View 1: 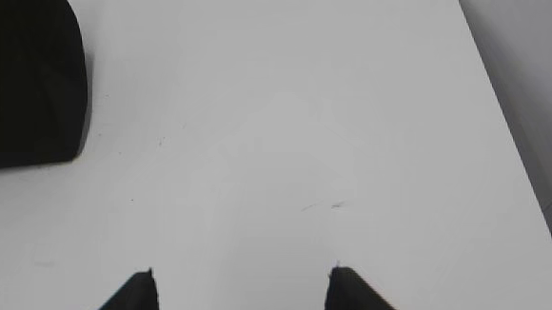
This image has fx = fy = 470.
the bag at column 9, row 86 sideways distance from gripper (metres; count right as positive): -0.16
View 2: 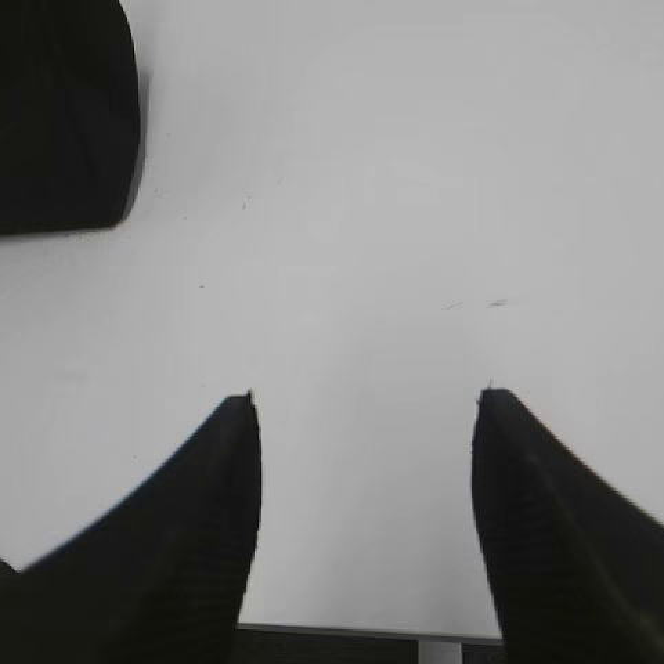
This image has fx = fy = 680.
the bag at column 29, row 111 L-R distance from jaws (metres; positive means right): -0.16
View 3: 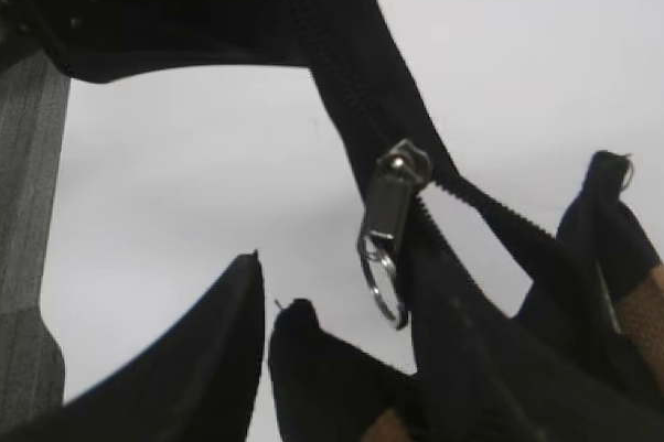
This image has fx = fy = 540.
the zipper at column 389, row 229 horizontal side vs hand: right
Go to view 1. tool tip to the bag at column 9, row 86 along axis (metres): 0.25
